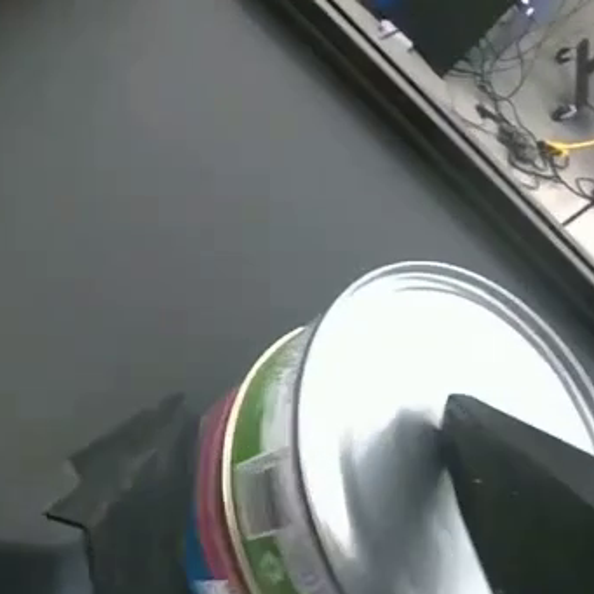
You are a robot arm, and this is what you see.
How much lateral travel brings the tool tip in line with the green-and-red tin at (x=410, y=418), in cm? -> It's 1.5 centimeters right.
